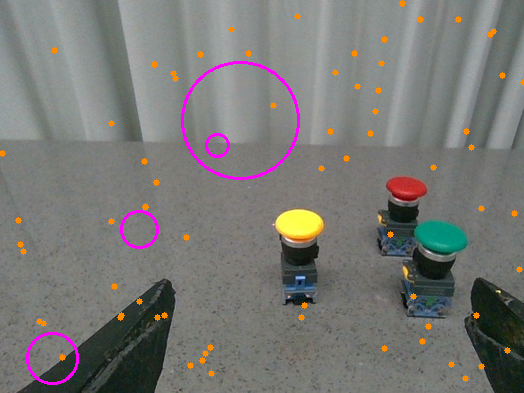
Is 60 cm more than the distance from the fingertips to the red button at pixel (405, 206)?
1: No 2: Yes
2
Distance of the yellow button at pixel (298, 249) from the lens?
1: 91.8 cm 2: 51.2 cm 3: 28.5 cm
3
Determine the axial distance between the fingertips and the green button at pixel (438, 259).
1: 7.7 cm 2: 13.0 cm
2
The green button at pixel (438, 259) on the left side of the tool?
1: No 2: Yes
1
